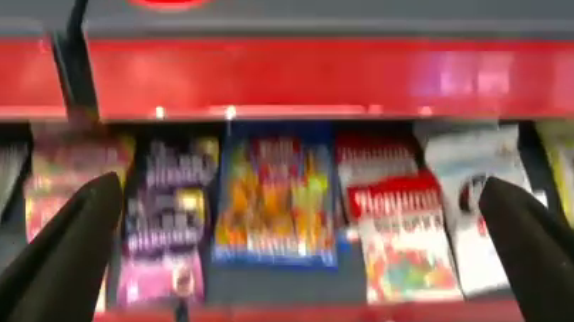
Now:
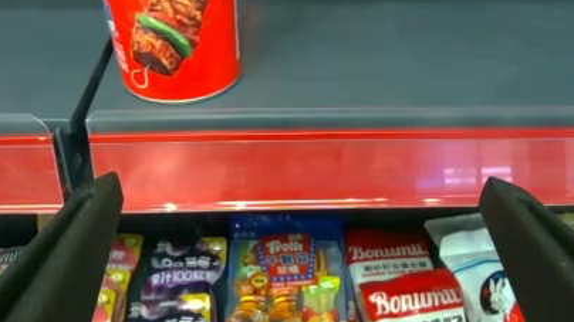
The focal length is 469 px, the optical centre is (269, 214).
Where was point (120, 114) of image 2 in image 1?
[115, 21]
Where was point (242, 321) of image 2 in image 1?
[234, 218]
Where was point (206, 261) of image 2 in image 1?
[199, 162]
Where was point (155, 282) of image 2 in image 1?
[150, 182]
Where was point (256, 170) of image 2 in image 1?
[250, 81]
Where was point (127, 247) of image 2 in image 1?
[121, 146]
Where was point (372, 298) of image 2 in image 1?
[358, 199]
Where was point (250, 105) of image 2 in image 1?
[244, 14]
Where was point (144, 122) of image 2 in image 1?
[140, 31]
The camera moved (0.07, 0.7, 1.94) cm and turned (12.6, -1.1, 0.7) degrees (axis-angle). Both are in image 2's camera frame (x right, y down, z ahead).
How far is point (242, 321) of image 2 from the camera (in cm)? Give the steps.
Same point in image 1: (234, 218)
Lens distortion: small
Corrected for the turn = (234, 218) rotated by (-12.6, 1.1, -0.7) degrees = (243, 323)
Disparity in y = 323 - 321 = 2 px, too small to triangulate
Depth ≈ 57.1 cm
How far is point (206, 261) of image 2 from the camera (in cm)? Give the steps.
Same point in image 1: (199, 162)
Lens distortion: small
Corrected for the turn = (199, 162) rotated by (-12.6, 1.1, -0.7) degrees = (208, 266)
Disparity in y = 266 - 261 = 5 px, too small to triangulate
Depth ≈ 64.8 cm
